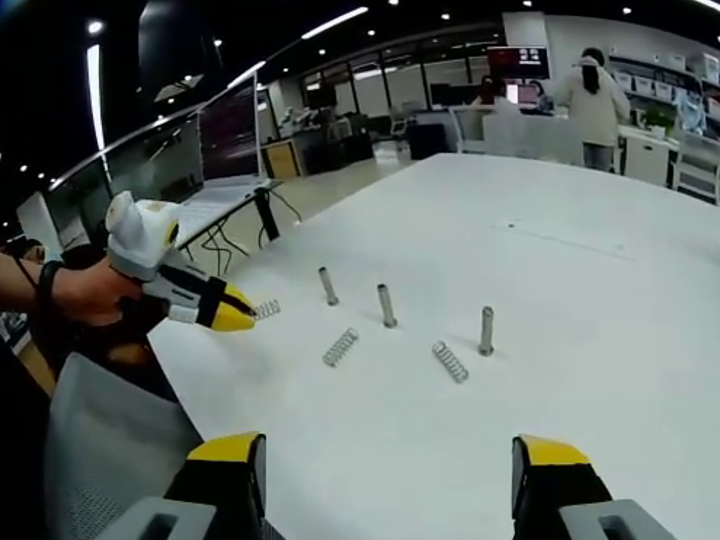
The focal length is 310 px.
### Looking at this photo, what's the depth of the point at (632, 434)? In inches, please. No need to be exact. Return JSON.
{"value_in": 6}

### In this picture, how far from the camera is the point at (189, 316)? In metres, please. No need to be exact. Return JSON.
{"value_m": 0.28}

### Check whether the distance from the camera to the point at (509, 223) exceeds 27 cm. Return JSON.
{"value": true}

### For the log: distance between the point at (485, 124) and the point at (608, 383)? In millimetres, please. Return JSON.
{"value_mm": 1242}

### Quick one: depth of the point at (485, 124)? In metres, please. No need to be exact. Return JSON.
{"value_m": 1.16}

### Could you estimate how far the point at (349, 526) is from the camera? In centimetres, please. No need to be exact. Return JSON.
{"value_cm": 18}

